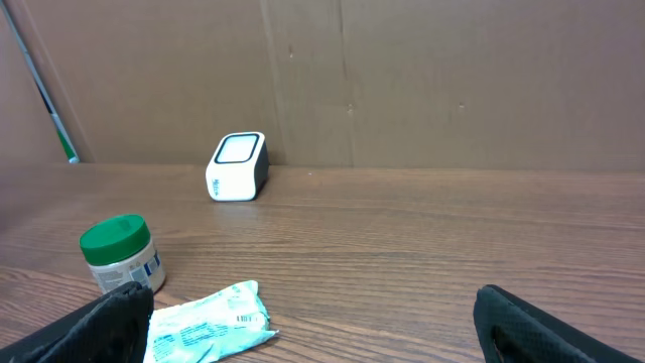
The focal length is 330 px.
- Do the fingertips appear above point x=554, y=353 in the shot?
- yes
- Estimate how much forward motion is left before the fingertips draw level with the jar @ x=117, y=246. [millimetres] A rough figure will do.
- approx. 205 millimeters
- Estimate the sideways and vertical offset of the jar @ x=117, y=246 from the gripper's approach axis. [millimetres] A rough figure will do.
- 212 millimeters to the left, 132 millimeters down
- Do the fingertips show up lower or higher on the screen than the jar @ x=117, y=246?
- lower
